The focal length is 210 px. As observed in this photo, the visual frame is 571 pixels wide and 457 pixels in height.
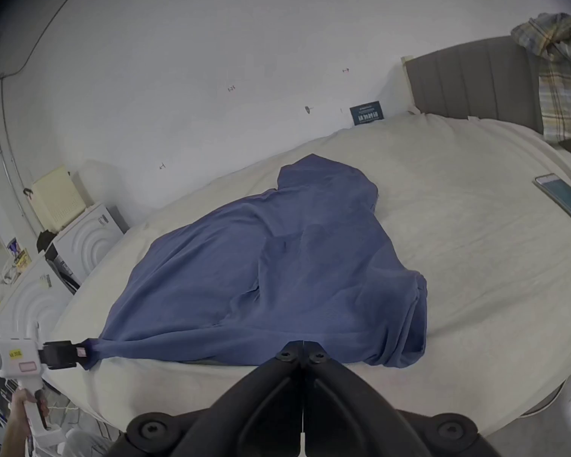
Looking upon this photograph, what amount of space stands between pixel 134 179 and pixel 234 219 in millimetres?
1336

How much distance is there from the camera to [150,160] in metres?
1.243

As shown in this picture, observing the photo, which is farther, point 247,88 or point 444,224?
point 247,88

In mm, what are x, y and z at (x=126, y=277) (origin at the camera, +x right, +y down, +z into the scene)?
(-482, 134, 525)

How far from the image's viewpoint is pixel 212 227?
503 mm

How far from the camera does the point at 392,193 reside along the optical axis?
32.8 cm

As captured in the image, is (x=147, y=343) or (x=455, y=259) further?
(x=147, y=343)

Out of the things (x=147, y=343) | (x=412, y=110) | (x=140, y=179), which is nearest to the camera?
(x=147, y=343)

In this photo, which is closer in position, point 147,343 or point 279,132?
point 147,343

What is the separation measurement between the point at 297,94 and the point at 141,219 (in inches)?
56.33

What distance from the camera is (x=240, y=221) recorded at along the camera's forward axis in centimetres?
45.7

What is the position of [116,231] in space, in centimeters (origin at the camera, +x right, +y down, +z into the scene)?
(-130.7, -1.1, 134.3)

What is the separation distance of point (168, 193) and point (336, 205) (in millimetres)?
1365

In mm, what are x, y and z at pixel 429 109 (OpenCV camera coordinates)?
(649, -576, 758)

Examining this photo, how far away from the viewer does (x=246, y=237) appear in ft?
1.283

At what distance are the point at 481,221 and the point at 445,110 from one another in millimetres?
764

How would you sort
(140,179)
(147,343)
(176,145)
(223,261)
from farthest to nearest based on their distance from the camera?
(140,179) > (176,145) > (223,261) > (147,343)

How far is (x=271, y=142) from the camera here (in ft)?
3.830

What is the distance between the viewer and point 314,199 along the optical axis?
15.72 inches

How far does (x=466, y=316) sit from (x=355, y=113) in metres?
1.185

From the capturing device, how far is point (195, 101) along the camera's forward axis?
1055 millimetres

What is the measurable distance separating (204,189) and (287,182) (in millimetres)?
711

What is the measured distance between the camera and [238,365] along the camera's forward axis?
18.1 centimetres
